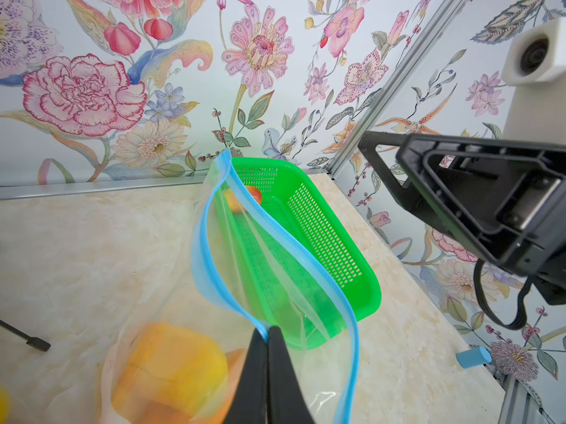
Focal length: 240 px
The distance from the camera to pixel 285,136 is 67.7 cm.
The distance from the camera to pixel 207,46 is 39.2 cm.
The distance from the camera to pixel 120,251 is 38.1 cm.
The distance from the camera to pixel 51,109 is 33.3 cm.
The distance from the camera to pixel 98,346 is 29.9 cm.
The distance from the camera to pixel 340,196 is 82.8 cm.
